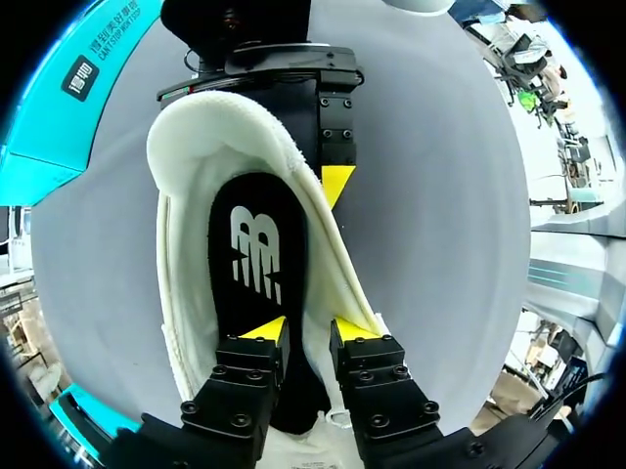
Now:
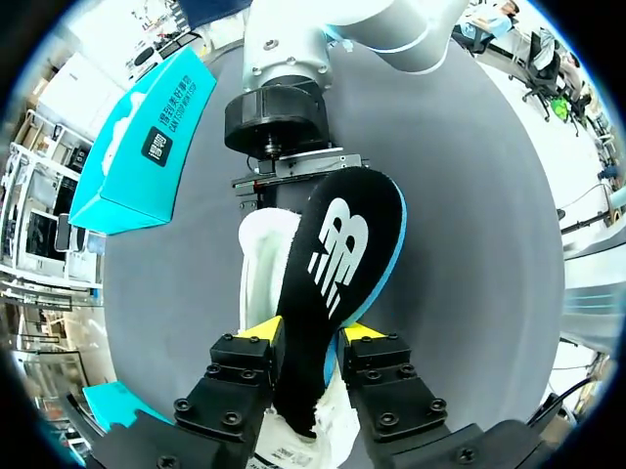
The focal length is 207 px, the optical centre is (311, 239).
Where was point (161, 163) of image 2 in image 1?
[82, 97]
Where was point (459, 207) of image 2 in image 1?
[448, 153]
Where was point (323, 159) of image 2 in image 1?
[300, 53]
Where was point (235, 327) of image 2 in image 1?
[170, 304]
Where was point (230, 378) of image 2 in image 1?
on the gripper
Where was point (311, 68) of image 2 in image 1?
out of view
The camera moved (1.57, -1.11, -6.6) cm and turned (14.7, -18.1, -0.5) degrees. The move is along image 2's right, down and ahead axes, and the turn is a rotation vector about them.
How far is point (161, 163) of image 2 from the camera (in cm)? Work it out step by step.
Match in image 1: (82, 97)
Lens distortion: too large to triangulate
Depth by eye ≈ 25.1 cm
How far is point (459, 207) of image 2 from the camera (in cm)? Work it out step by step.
Match in image 1: (448, 153)
Lens distortion: too large to triangulate
Depth by eye ≈ 19.9 cm
